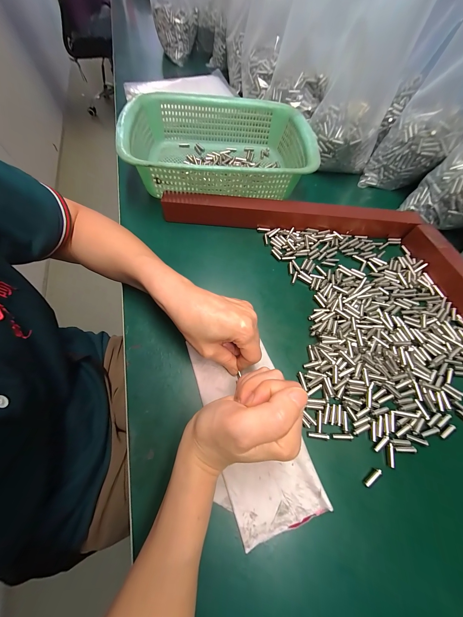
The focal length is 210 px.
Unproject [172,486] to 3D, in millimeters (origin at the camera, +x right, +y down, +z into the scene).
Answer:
(-41, 124, 150)

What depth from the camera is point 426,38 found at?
0.35 meters

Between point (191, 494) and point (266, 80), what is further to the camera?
point (266, 80)

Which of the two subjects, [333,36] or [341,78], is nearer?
[333,36]

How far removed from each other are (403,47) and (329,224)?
11.44 inches

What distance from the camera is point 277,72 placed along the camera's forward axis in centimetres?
46.1

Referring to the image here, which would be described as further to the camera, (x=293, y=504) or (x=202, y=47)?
(x=202, y=47)

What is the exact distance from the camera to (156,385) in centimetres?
23.8

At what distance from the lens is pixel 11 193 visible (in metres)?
0.20

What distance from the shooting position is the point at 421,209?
356 mm

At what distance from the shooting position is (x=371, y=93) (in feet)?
1.39

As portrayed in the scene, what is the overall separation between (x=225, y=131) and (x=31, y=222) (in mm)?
384

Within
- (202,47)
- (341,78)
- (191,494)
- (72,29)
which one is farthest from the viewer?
(72,29)

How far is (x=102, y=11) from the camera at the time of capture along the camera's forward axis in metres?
1.21

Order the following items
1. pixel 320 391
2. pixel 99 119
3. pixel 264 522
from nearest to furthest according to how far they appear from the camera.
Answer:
pixel 264 522 < pixel 320 391 < pixel 99 119

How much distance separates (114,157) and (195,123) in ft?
7.09

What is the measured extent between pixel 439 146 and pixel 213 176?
0.36 metres

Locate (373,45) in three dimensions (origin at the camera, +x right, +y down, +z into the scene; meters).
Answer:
(0.225, -0.416, 0.338)

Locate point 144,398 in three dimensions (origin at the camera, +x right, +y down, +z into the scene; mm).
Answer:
(-94, 97, 231)

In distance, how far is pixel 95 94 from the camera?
171.5 cm

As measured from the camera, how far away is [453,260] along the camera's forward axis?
30.0cm

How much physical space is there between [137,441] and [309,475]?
169mm

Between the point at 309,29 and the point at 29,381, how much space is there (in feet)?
2.15
